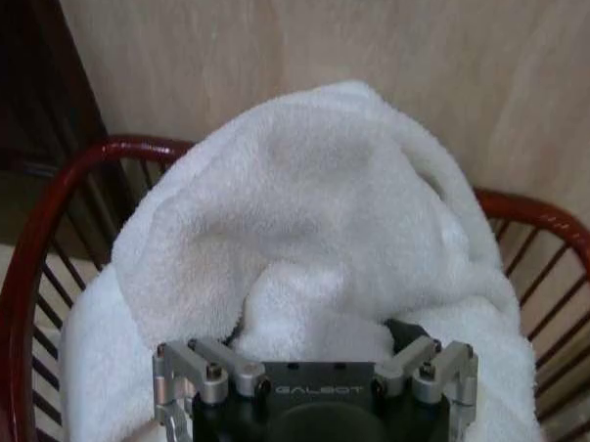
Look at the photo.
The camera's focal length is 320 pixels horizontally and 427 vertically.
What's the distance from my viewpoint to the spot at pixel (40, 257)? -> 0.212 meters
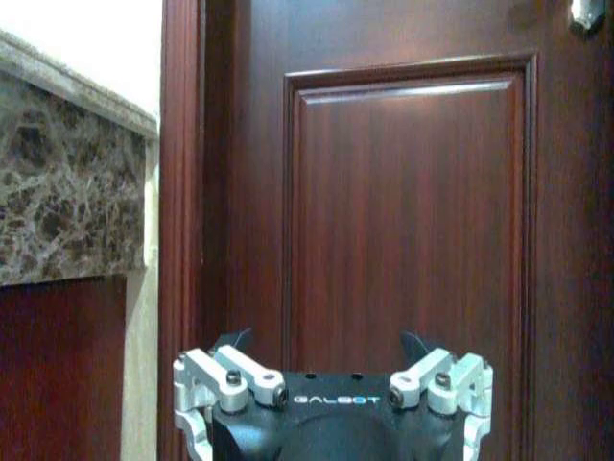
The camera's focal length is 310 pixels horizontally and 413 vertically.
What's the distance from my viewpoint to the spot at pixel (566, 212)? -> 0.527 meters
